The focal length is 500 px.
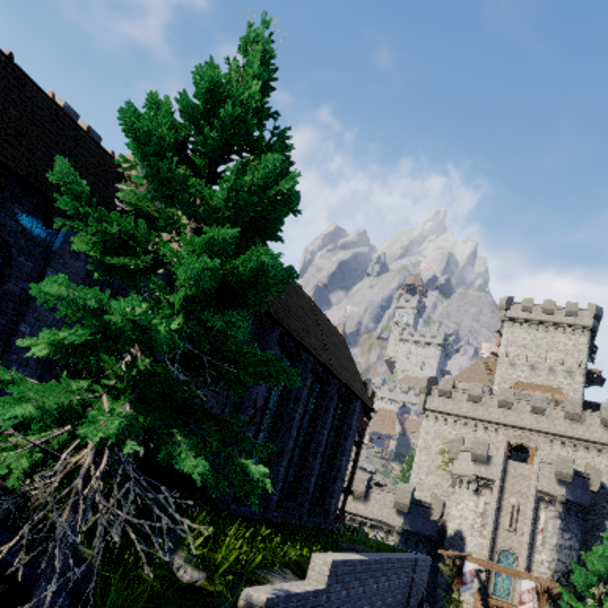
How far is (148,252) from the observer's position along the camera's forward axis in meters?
7.18

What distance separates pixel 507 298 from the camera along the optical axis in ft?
212

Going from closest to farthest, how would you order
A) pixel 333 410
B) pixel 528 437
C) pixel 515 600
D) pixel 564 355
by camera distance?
pixel 333 410
pixel 515 600
pixel 528 437
pixel 564 355

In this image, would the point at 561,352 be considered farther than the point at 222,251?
Yes

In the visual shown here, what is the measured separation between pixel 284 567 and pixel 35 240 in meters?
9.98

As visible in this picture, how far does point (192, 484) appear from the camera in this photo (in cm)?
1390

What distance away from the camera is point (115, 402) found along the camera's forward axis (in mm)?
5867

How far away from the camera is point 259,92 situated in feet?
26.7

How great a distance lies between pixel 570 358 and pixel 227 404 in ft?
184

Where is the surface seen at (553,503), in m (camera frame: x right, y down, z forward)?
(21.35, 17.08, 41.68)

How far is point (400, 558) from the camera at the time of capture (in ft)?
56.8

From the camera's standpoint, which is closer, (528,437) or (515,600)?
(515,600)

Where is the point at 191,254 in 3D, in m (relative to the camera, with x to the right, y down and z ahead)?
(-1.29, -0.56, 5.90)

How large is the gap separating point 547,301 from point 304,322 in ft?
172

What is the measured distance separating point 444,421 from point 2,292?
4664 centimetres

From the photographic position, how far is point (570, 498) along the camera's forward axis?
4144 cm

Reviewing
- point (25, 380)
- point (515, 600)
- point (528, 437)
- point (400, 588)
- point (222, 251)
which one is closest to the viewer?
point (222, 251)

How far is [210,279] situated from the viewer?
5550 mm

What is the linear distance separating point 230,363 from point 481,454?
43109 millimetres

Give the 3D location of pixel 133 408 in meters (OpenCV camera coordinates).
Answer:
(-1.92, 1.19, 5.69)

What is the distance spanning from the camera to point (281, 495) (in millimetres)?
18056

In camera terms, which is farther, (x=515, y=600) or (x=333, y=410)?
(x=515, y=600)

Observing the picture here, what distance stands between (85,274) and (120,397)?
8.91m
